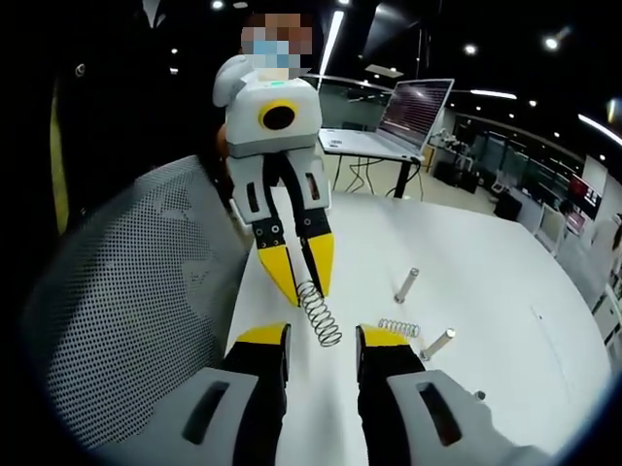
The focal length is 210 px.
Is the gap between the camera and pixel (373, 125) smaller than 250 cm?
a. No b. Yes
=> a
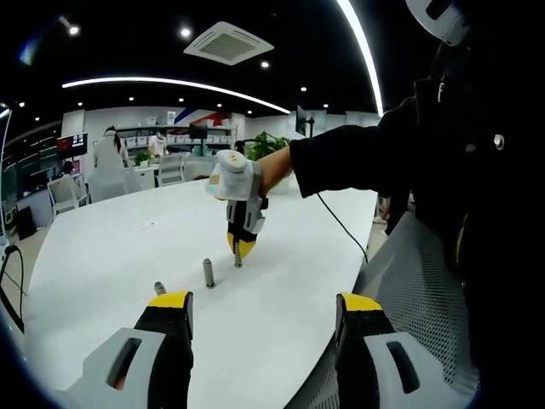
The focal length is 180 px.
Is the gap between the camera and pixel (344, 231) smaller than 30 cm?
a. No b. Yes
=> a
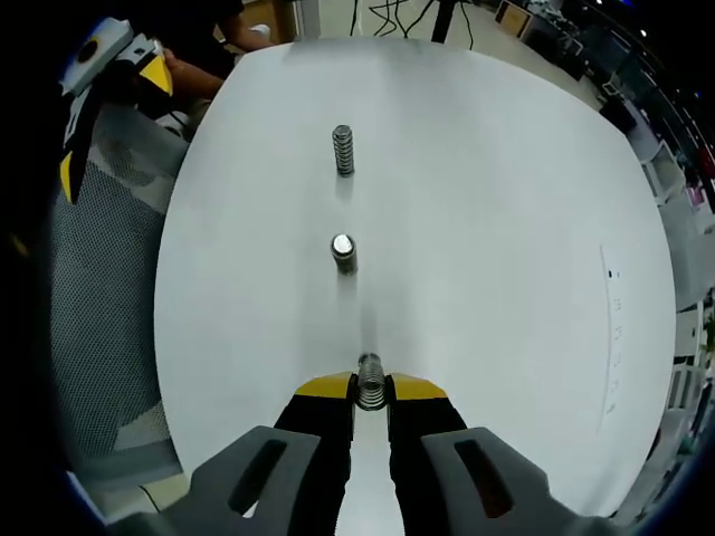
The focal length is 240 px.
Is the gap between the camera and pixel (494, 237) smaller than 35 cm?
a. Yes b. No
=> a
